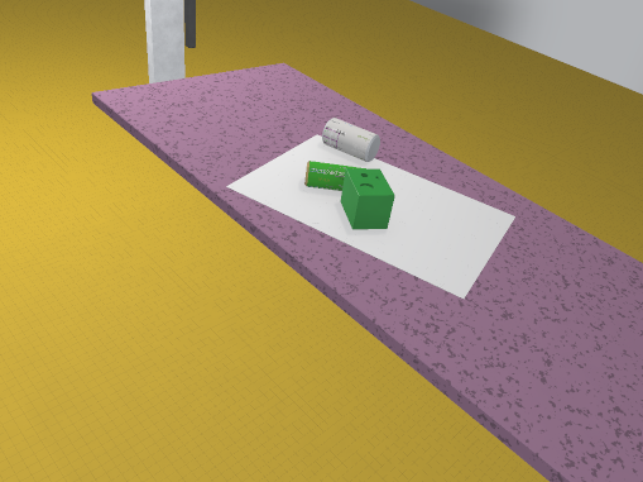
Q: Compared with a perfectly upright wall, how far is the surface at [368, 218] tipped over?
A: 0 deg
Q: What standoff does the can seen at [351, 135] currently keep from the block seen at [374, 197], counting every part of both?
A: 14.3 centimeters
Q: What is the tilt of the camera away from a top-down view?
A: 53 deg
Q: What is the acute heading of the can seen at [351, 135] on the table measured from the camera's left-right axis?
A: 32 deg
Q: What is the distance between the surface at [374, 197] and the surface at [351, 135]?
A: 27.9 centimeters
